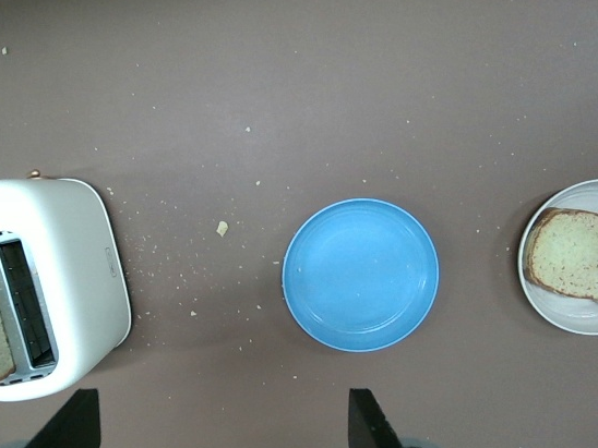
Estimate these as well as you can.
Q1. Which sideways direction should the gripper take to stay clear of the blue plate at (361, 261)?
A1. Left.

Q2. Does moving the gripper forward 0.6 m result in the fingertips stopping short of the blue plate at (361, 261)? Reply YES or NO.
A2. NO.

Q3. The blue plate at (361, 261) stays where it is. Does the toaster at (42, 233) need to be moved left or right to reach it?
A3. Right.

